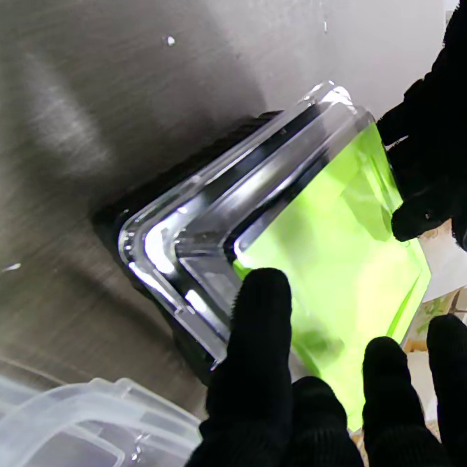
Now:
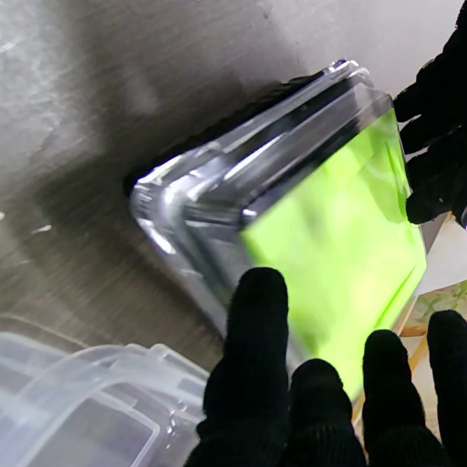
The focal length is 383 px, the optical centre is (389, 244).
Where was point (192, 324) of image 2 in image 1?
[159, 351]
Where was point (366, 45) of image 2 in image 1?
[338, 78]
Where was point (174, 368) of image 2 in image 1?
[138, 402]
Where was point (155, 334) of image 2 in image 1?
[121, 362]
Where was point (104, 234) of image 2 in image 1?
[73, 269]
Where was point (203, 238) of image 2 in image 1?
moved
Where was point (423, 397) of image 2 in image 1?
hidden
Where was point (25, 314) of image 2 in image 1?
out of view
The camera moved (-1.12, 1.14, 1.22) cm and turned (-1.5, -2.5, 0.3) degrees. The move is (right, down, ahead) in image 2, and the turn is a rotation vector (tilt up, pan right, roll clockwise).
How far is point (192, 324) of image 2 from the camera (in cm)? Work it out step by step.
In image 1: (159, 351)
Lens distortion: small
Without the rotation = (159, 351) rotated by (1.5, 2.5, -0.3) degrees = (183, 339)
Shift in y = 339 - 324 = 15 px
Pixels from centre = 339 - 244 = 95 px
Depth = (focal length · move down - pixels from centre · move ahead) / shift = (383 · 1.14 - 95 · 1.22) / 15 = (436.62 - 115.9) / 15 = 320.72 / 15 = 21.4 cm
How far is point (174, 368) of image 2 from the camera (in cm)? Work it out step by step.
In image 1: (138, 402)
Lens distortion: small
Without the rotation = (138, 402) rotated by (1.5, 2.5, -0.3) degrees = (164, 388)
Shift in y = 388 - 368 = 20 px
Pixels from centre = 388 - 244 = 144 px
Depth = (focal length · move down - pixels from centre · move ahead) / shift = (383 · 1.14 - 144 · 1.22) / 20 = (436.62 - 175.68) / 20 = 260.94 / 20 = 13.0 cm
